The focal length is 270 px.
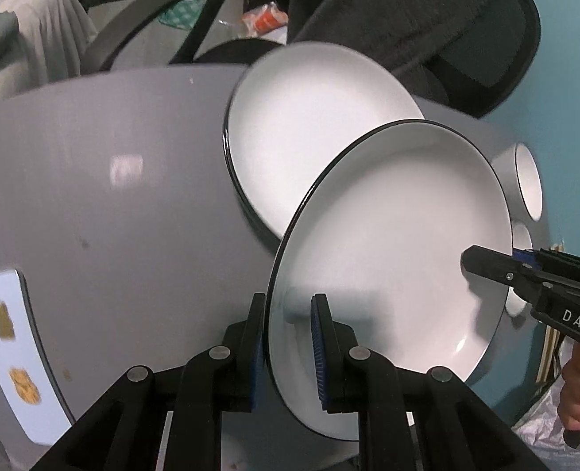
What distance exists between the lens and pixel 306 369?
11.3 centimetres

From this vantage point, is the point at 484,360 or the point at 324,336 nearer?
the point at 324,336

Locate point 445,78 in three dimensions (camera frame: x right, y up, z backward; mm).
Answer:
(268, 269, -353)

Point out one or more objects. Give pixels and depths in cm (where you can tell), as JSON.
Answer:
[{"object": "grey table", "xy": [114, 198], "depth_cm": 15.3}, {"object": "white phone", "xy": [12, 349]}]

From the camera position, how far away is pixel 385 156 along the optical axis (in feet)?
0.388

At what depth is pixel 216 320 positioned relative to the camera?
17.2 cm

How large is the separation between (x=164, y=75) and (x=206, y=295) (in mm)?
166

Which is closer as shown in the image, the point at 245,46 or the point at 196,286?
the point at 196,286

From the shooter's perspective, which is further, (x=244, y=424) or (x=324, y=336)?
(x=244, y=424)

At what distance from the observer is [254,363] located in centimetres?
7.4

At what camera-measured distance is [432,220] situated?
13.8 cm

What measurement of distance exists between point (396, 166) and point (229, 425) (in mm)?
210

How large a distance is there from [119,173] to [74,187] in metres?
0.037

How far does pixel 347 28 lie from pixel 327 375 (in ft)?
1.510

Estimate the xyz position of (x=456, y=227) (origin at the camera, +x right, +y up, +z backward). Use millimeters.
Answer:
(100, 5, -142)

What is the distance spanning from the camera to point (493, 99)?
0.964 ft

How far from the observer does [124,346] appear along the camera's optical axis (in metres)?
0.149

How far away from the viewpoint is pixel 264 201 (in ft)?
0.524
